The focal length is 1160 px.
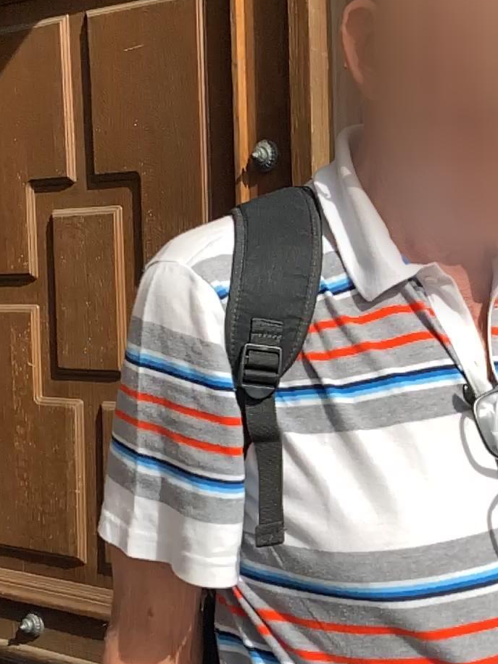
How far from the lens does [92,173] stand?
8.58 ft

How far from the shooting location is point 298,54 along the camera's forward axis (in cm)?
211

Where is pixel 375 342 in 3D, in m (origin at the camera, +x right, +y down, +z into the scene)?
(0.10, 0.01, 0.89)

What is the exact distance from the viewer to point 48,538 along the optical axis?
2.79 metres

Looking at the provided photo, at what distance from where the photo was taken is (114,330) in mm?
2583

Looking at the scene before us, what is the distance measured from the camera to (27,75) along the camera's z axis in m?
2.73

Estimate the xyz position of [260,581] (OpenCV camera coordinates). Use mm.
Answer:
(9, 190, 894)

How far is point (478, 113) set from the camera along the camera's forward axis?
2.78 feet

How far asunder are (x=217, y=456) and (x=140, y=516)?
0.13m

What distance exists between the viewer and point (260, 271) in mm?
882

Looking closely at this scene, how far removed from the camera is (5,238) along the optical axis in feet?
9.26

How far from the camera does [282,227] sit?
35.6 inches

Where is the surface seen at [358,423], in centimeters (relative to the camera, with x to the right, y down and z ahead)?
(9, 7, 91)
